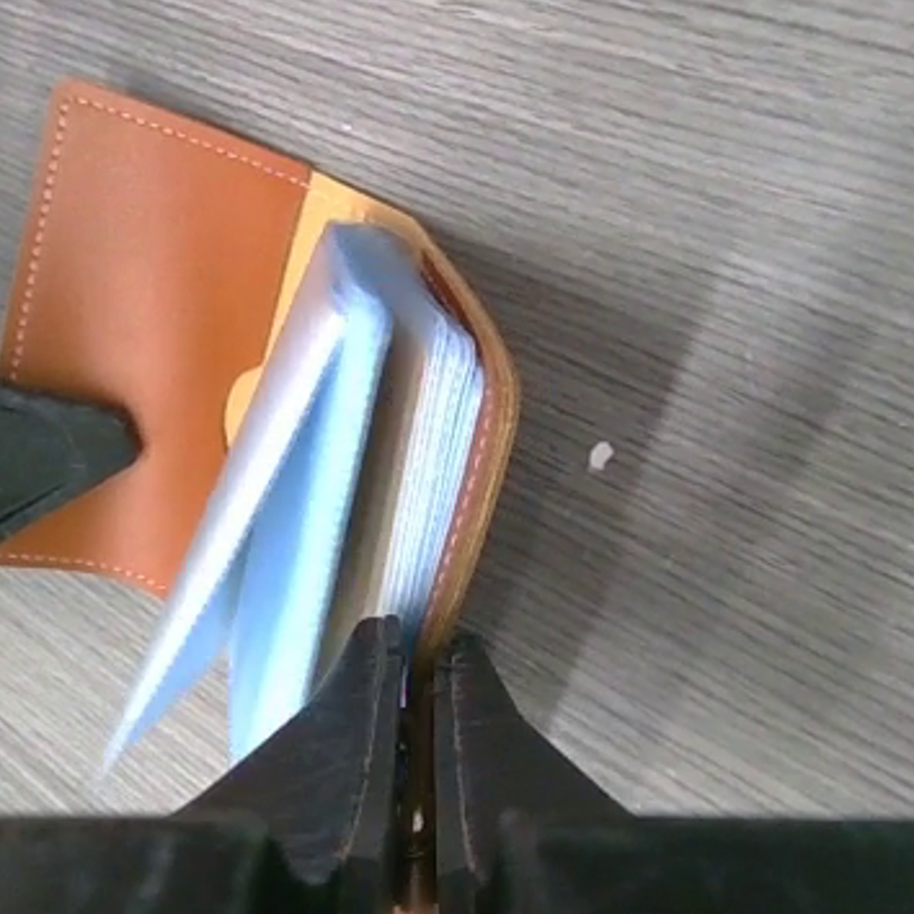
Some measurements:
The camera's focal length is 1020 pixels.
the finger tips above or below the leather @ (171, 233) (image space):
Below.
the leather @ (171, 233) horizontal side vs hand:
Left.
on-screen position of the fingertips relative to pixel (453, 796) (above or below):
Above.
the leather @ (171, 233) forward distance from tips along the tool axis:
0.094 m.
